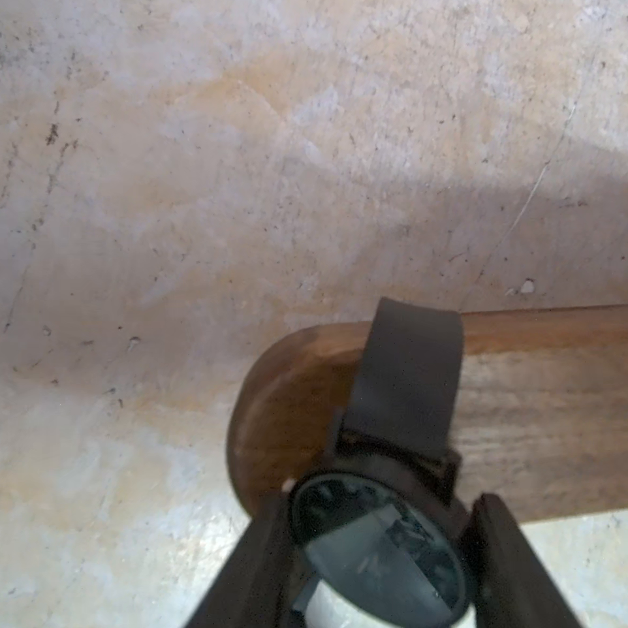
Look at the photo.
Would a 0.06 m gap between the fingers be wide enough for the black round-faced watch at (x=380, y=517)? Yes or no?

yes

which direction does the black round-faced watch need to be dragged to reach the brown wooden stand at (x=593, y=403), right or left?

right

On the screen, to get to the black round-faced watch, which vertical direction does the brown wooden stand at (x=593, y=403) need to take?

down

